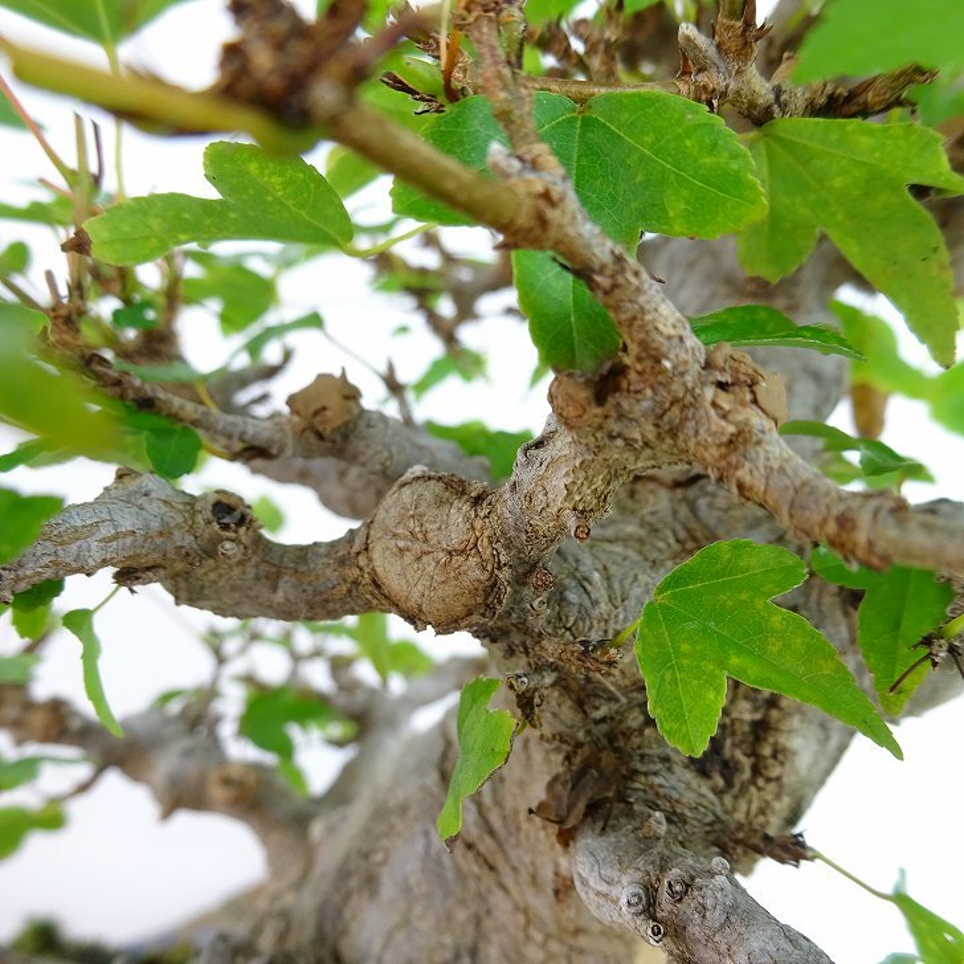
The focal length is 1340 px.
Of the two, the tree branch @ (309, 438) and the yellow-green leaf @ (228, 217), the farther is the tree branch.
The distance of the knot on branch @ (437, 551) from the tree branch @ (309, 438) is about four centimetres.
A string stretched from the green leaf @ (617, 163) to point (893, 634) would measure six centimetres.
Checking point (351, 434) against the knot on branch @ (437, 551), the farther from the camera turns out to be point (351, 434).
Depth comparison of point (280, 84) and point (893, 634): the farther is point (893, 634).
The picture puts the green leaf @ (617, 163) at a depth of twelve centimetres.
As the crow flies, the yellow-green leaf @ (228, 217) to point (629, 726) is eight centimetres.
